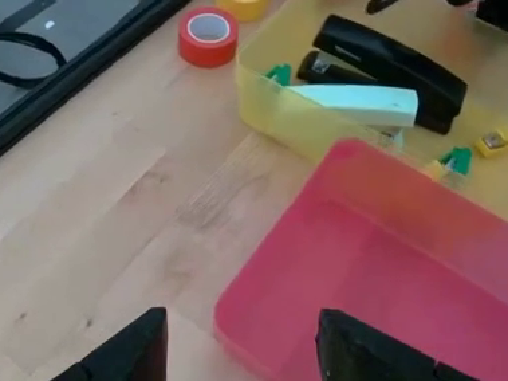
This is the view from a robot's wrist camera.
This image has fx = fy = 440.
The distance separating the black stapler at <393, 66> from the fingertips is 36.2 cm.
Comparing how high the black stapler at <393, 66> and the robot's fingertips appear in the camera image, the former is higher.
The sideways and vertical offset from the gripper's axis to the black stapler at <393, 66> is 16.0 cm to the right and 7.5 cm up.
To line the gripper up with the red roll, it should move 0.1 cm to the left and 11.7 cm up.
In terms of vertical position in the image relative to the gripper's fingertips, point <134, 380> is further down.
